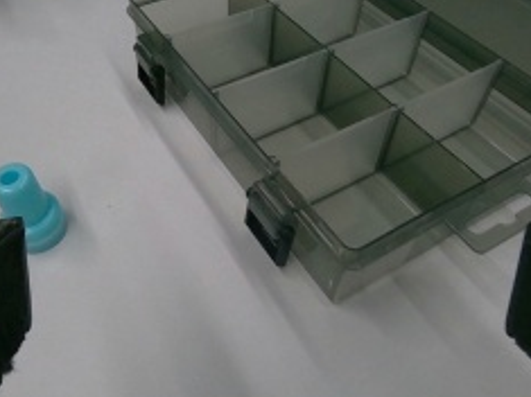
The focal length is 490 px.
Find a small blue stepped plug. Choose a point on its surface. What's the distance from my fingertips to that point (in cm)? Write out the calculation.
Where the fingertips would meet: at (257, 224), depth ~ 11.2 cm
Small blue stepped plug: at (28, 201), depth ~ 20.0 cm
Ahead = object depth - fingertip depth = 20.0 - 11.2 = 8.8 cm
Right of the fingertips ~ -8.6 cm
Down from the fingertips ~ -0.4 cm
Straight-line distance = sqrt(ahead**2 + right**2 + down**2) = sqrt(8.8**2 + (-8.6)**2 + (-0.4)**2) = 12.3 cm
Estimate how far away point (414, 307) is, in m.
0.195
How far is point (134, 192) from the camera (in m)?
0.238
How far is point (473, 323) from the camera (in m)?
0.190
